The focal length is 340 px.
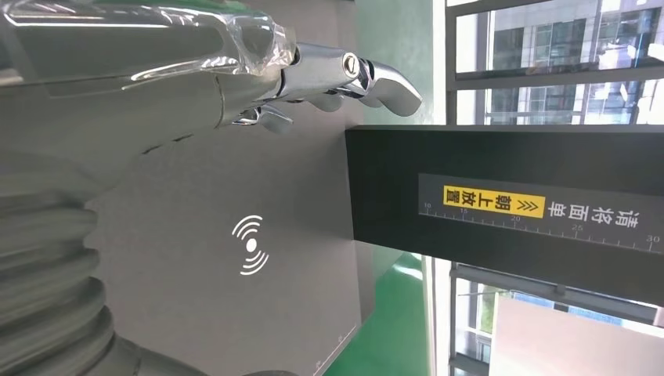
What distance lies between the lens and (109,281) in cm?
17.7
